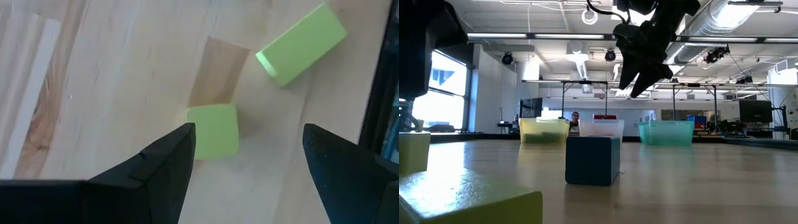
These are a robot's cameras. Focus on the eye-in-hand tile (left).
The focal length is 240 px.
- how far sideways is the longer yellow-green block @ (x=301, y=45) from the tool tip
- Best guess: 1.4 inches right.
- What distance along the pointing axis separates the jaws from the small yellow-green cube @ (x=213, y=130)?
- 1.2 inches from the fingertips.
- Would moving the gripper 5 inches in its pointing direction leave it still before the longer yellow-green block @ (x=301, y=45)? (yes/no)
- No
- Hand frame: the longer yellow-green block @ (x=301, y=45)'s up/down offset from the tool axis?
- Target offset 1.3 inches up.
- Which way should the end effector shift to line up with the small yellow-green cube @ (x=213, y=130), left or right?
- Confirmed: left.
